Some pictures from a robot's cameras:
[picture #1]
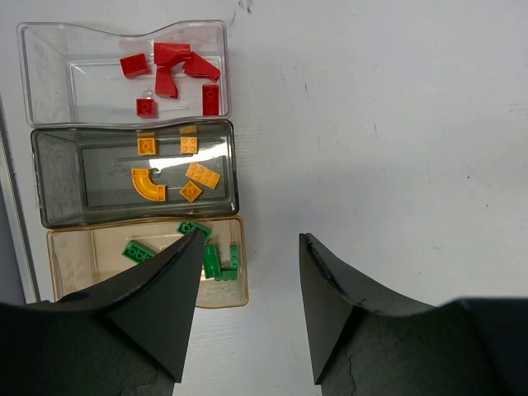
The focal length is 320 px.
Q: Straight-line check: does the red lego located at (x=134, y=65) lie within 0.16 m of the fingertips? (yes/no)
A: no
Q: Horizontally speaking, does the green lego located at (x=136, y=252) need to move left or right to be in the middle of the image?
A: right
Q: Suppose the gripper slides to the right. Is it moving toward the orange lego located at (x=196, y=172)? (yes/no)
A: no
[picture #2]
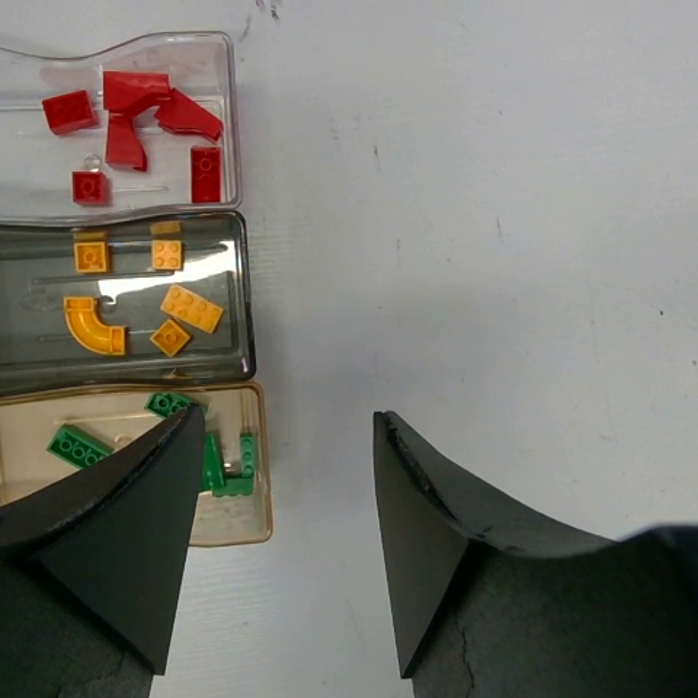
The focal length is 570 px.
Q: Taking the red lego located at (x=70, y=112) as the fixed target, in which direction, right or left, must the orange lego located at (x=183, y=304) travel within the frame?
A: left
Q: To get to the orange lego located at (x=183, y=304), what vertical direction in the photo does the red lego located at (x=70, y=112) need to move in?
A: down
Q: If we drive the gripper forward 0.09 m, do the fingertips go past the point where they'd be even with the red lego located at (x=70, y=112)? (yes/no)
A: no
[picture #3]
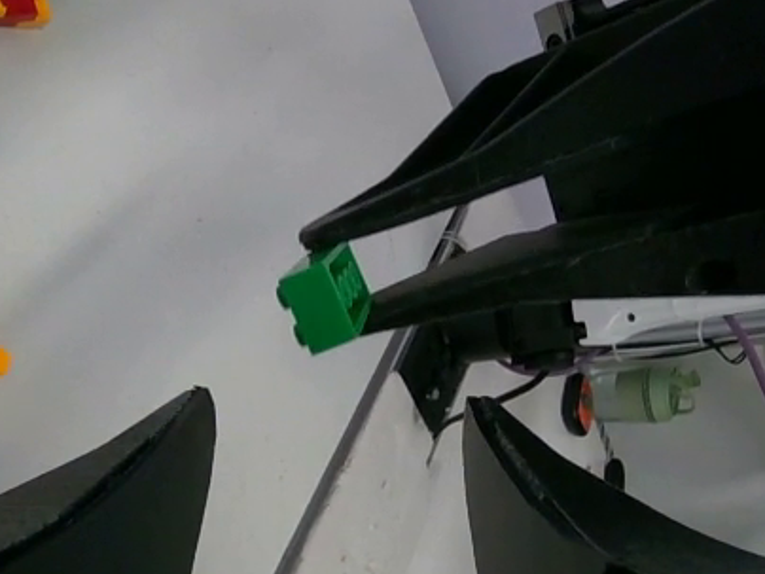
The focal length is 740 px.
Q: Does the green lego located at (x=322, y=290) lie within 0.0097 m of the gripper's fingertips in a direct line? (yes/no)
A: no
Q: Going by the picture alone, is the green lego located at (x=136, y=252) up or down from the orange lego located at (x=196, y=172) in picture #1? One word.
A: down
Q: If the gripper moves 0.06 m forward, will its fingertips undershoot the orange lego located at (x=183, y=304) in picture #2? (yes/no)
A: yes
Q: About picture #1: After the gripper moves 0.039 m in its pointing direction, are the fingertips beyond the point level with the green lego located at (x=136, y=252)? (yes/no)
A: no
